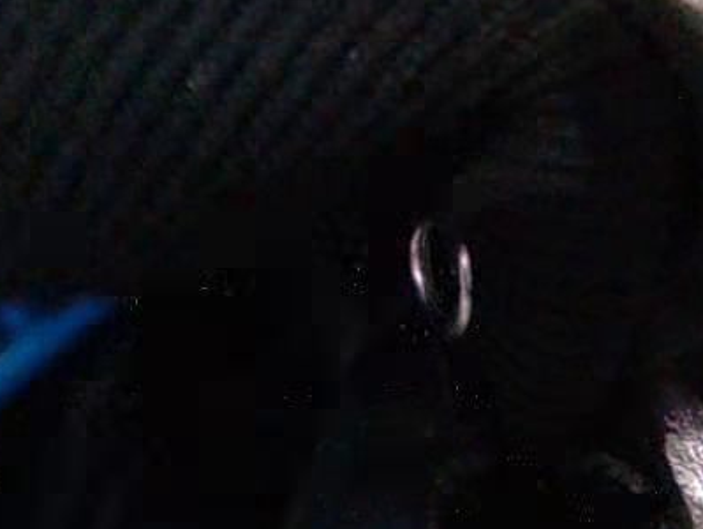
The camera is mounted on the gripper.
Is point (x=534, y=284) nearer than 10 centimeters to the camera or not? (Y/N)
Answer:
Y
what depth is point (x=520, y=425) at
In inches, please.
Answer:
about 2.5 inches
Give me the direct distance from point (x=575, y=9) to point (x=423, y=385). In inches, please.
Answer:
about 1.4 inches
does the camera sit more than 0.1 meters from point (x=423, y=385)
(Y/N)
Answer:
N
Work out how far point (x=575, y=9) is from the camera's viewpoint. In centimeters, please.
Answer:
about 5.5 centimeters
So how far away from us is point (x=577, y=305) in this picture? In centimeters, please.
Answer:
about 6.0 centimeters
